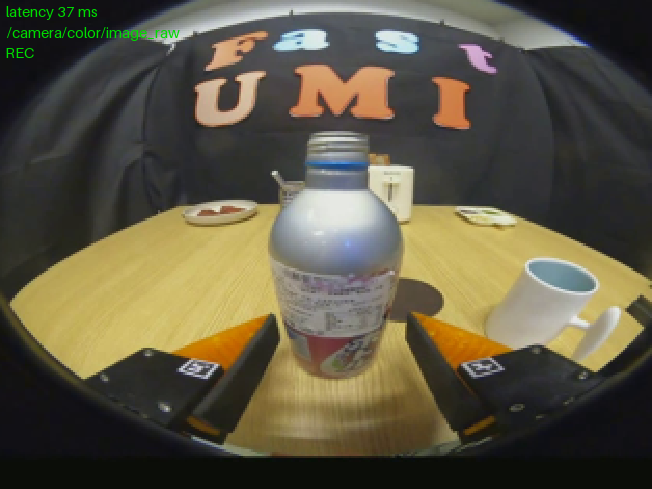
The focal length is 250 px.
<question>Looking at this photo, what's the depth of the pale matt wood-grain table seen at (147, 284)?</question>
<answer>266 millimetres.</answer>
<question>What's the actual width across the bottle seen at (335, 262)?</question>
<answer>60 millimetres.</answer>
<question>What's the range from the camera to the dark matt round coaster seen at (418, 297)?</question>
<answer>235 millimetres.</answer>
